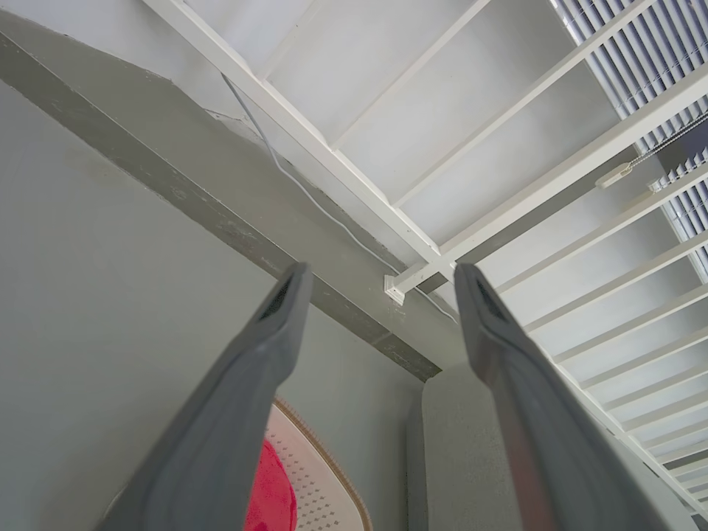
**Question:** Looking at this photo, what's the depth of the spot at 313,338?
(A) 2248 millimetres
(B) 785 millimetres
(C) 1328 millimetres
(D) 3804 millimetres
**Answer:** B

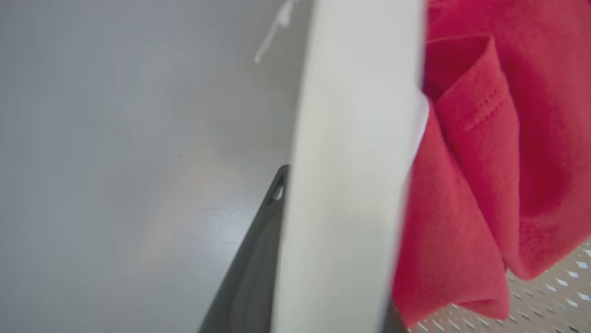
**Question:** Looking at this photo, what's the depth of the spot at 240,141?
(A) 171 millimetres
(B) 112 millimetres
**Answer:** A

